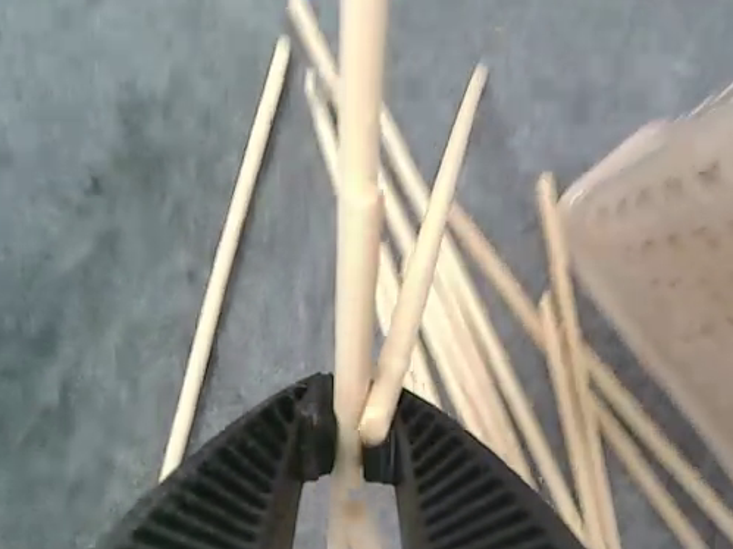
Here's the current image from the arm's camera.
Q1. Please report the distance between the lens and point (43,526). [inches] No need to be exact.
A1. 9 in.

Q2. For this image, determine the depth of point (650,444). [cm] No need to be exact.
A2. 25 cm.

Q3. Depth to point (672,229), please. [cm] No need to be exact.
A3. 19 cm.

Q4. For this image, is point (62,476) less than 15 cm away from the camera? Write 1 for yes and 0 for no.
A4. 0

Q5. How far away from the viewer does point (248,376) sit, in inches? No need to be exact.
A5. 10 in.

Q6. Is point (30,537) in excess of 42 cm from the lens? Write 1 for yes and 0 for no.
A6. 0

